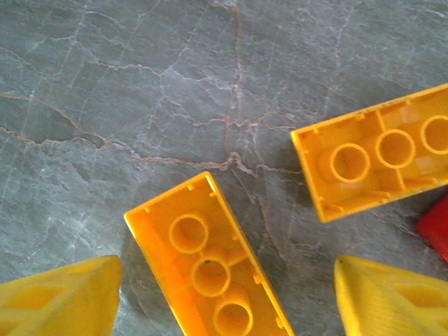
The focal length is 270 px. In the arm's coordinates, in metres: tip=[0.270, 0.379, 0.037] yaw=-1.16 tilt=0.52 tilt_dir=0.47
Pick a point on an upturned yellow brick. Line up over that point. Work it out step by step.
Upturned yellow brick: pixel (210, 269)
Going straight down, the gripper lands at: (228, 268)
Offset right in the image ≈ -0.006 m
Offset up in the image ≈ -0.002 m
Image right, in the arm's axes = (cos(yaw), sin(yaw)) = (cos(-1.16), sin(-1.16)) = (0.399, -0.917)
Image up, in the arm's axes = (-sin(yaw), cos(yaw)) = (0.917, 0.399)
Move = offset right × image right + offset up × image up = -0.006 × (0.399, -0.917) + (-0.002) × (0.917, 0.399) = (-0.004, 0.005) m
New position = tip + move = (0.270, 0.379) + (-0.004, 0.005) = (0.266, 0.384) m
Distance to move = √((-0.004)² + 0.005²) = 0.006 m
Lined up to begin with (within 0.02 m)? 0.006 < 0.02, so yes
